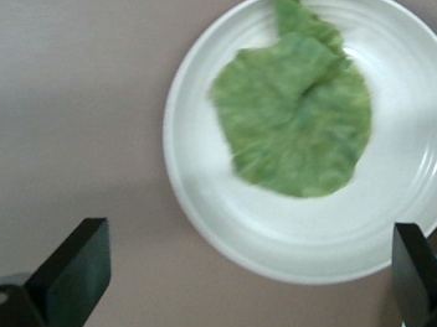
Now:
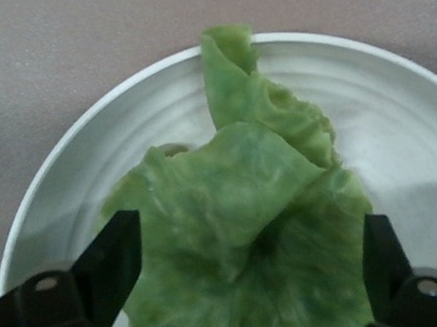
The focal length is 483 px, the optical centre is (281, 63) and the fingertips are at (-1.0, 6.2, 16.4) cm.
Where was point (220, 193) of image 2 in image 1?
[281, 71]
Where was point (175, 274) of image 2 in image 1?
[256, 118]
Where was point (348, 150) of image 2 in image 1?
[350, 48]
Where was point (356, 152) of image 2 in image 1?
[355, 50]
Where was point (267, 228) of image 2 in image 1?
[308, 89]
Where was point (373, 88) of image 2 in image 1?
[364, 13]
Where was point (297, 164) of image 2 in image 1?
[324, 53]
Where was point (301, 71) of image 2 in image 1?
[324, 4]
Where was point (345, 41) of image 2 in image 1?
out of view
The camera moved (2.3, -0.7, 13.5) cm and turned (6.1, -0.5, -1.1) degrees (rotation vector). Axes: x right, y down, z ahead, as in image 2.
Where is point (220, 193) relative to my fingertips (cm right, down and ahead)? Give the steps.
Match in image 1: (281, 71)
Lens distortion: small
Corrected for the turn = (281, 71) rotated by (-6.1, 0.5, 1.1) degrees = (285, 123)
Parallax in y = 123 - 193 = -70 px
Pixels from centre = 123 - 63 = 60 px
Depth = (focal length * move down - pixels from centre * move ahead) / parallax = (483 * (-0.7) - 60 * 13.5) / (-70) = (-338.1 - 810) / (-70) = -1148.1 / (-70) = 16.4 cm
Right of the camera = (x - centre x) * depth / focal length = (220 - 281) * 16.4 / 483 = -2.1 cm
Down from the camera = (y - centre y) * depth / focal length = (193 - 63) * 16.4 / 483 = 4.4 cm
From the fingertips = (right, down, depth) - fingertips = (-2.1, 4.4, 16.4) - (-1.0, 6.2, 16.4) = (-1.1, -1.8, 0.0) cm
Between the fingers? maybe
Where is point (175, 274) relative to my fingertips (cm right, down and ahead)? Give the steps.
Match in image 1: (256, 118)
Lens distortion: small
Corrected for the turn = (256, 118) rotated by (-6.1, 0.5, 1.1) degrees = (258, 170)
Parallax in y = 170 - 274 = -104 px
Pixels from centre = 170 - 63 = 107 px
Depth = (focal length * move down - pixels from centre * move ahead) / parallax = (483 * (-0.7) - 107 * 13.5) / (-104) = (-338.1 - 1444.5) / (-104) = -1782.6 / (-104) = 17.1 cm
Right of the camera = (x - centre x) * depth / focal length = (175 - 281) * 17.1 / 483 = -3.8 cm
Down from the camera = (y - centre y) * depth / focal length = (274 - 63) * 17.1 / 483 = 7.5 cm
From the fingertips = (right, down, depth) - fingertips = (-3.8, 7.5, 17.1) - (-1.0, 6.2, 16.4) = (-2.8, 1.3, 0.7) cm
Between the fingers? maybe
